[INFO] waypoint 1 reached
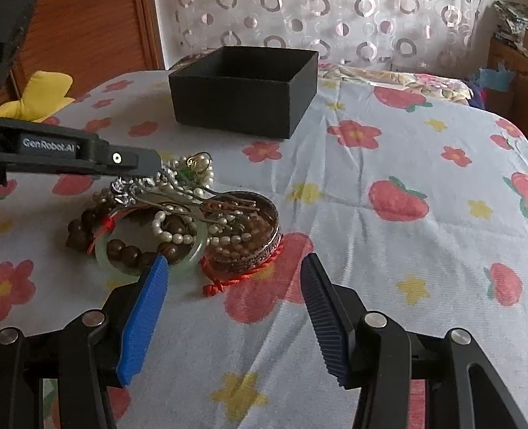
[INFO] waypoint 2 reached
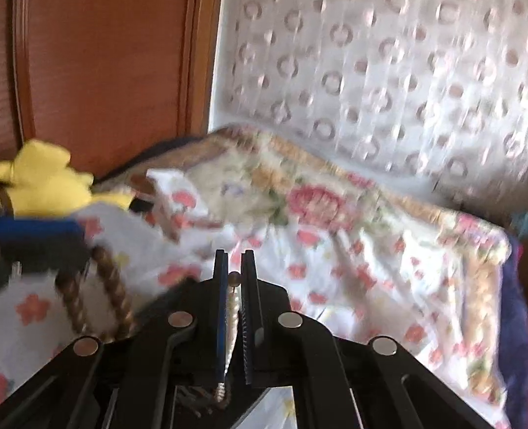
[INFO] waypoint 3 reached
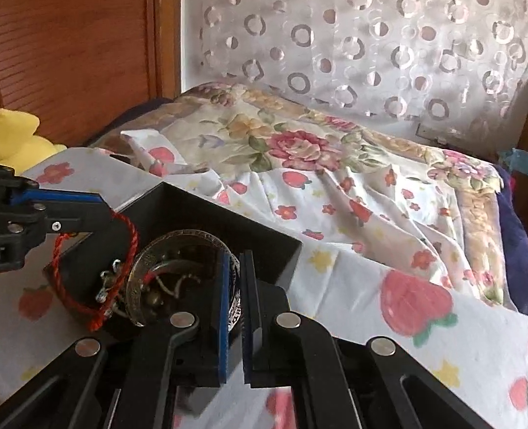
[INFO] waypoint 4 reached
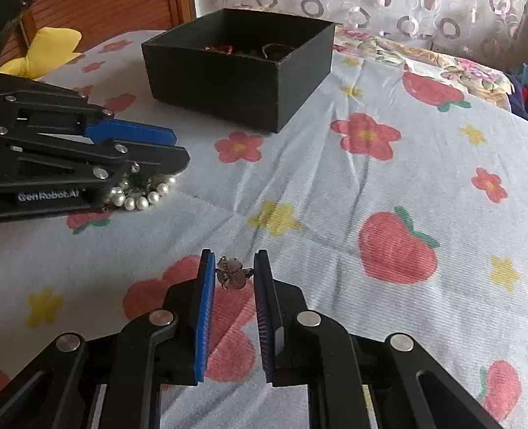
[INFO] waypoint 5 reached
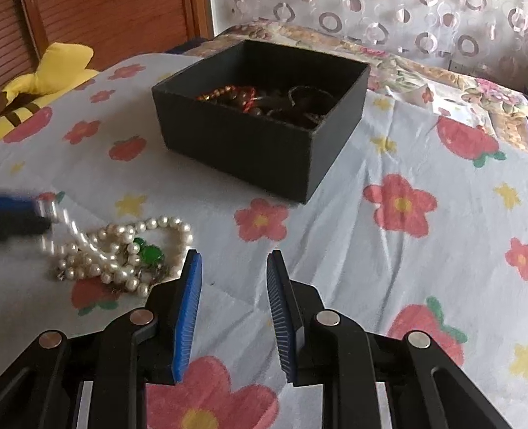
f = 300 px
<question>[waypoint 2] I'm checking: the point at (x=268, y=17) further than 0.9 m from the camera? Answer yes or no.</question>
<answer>Yes</answer>
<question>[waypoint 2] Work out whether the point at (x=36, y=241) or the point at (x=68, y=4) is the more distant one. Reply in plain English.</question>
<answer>It's the point at (x=68, y=4).</answer>
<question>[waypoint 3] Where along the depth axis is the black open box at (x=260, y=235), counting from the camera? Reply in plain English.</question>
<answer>It's 0.213 m away.</answer>
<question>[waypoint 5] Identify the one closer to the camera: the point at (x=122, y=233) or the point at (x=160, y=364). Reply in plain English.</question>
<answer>Closer: the point at (x=160, y=364)</answer>
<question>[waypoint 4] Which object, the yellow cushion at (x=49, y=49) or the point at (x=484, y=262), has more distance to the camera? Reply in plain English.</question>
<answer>I'd go with the yellow cushion at (x=49, y=49).</answer>
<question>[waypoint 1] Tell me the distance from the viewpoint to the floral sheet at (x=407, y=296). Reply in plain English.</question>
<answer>0.155 m, roughly.</answer>
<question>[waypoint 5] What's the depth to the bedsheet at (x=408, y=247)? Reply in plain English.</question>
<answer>I'd estimate 0.171 m.</answer>
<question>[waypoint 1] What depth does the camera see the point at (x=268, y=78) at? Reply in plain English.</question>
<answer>The point at (x=268, y=78) sits about 0.349 m away.</answer>
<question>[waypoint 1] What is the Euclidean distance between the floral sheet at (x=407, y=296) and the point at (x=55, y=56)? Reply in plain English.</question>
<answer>The distance is about 1.080 m.</answer>
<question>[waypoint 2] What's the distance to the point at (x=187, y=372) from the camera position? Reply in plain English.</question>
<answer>0.068 m, roughly.</answer>
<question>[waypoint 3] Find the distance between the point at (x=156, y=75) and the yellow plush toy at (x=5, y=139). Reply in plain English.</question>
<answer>roughly 0.816 m</answer>
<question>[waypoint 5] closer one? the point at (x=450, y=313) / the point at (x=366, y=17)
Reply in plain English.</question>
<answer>The closer one is the point at (x=450, y=313).</answer>
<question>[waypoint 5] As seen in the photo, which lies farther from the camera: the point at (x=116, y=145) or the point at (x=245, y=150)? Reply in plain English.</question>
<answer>My answer is the point at (x=116, y=145).</answer>
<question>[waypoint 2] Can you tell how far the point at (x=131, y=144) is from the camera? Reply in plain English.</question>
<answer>I'd estimate 1.031 m.</answer>
